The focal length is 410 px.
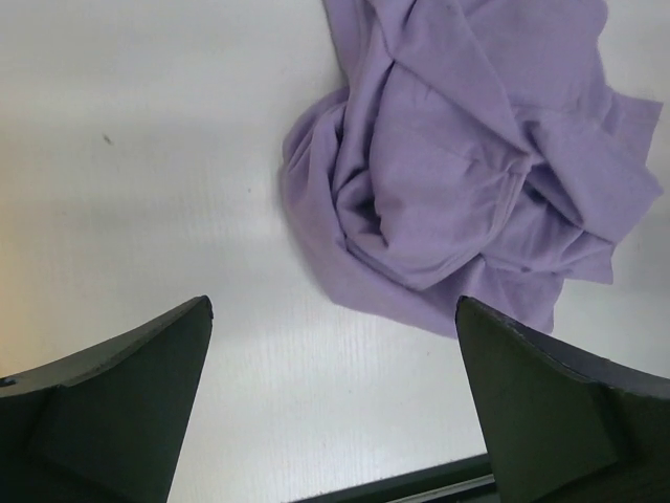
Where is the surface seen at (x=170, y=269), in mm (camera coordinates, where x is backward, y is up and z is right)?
(-264, -8, -108)

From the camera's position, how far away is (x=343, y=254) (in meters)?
0.258

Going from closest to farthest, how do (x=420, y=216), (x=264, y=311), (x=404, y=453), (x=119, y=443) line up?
(x=119, y=443)
(x=420, y=216)
(x=264, y=311)
(x=404, y=453)

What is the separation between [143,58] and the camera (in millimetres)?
242

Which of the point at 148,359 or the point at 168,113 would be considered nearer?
the point at 148,359

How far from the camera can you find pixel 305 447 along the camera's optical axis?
0.309 m

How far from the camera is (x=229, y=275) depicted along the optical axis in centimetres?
27.5

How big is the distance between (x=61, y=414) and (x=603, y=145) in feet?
0.978

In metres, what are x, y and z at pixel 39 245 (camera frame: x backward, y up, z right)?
(-0.241, 0.007, -0.177)

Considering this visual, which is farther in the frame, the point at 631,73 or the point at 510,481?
the point at 631,73

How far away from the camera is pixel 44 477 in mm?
67

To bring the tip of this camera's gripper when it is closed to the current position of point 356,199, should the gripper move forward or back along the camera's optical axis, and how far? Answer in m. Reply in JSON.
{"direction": "forward", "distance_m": 0.104}

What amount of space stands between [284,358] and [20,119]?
0.216m

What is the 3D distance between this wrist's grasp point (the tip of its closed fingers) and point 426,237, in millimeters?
111

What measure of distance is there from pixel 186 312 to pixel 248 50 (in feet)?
0.650

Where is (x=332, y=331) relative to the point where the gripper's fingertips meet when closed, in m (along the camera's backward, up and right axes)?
(-0.152, -0.037, -0.002)

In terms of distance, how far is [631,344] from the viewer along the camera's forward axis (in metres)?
0.395

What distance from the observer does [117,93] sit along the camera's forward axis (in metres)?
0.241

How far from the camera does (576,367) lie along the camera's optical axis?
8.2 cm

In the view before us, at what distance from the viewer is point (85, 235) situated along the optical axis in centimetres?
24.7

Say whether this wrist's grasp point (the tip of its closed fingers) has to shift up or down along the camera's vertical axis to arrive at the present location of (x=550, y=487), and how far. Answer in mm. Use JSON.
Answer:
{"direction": "down", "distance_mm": 30}

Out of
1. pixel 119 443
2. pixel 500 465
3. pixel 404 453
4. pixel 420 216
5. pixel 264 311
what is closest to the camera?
pixel 119 443

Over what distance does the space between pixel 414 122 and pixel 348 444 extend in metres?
0.242

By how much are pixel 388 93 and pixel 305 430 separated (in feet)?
0.795

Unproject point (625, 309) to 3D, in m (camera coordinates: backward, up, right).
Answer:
(-0.385, -0.049, 0.273)

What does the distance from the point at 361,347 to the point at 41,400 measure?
258mm

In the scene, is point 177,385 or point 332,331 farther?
point 332,331
